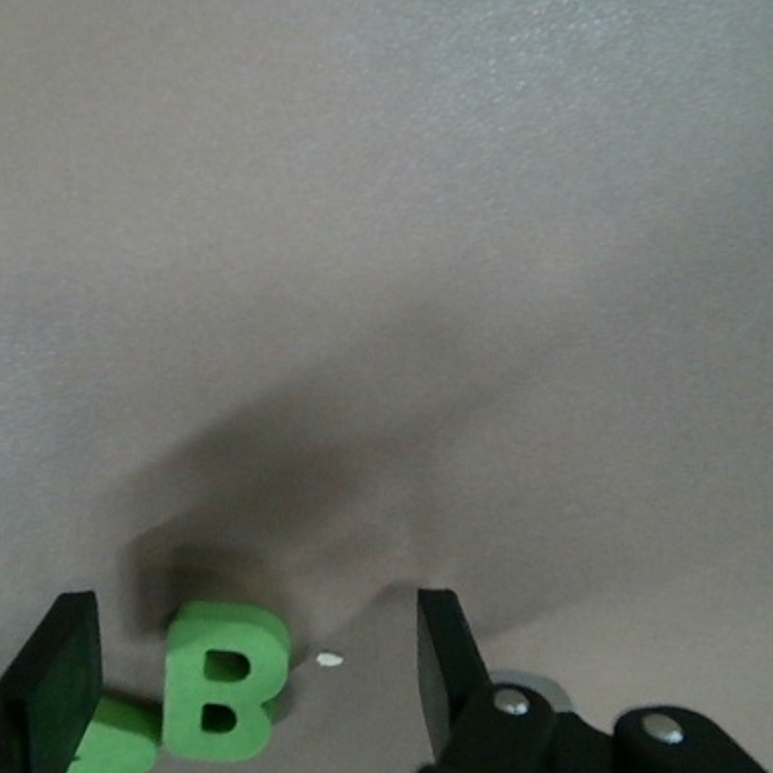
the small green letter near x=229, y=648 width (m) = 0.022
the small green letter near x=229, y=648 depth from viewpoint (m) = 0.151
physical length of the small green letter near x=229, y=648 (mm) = 32
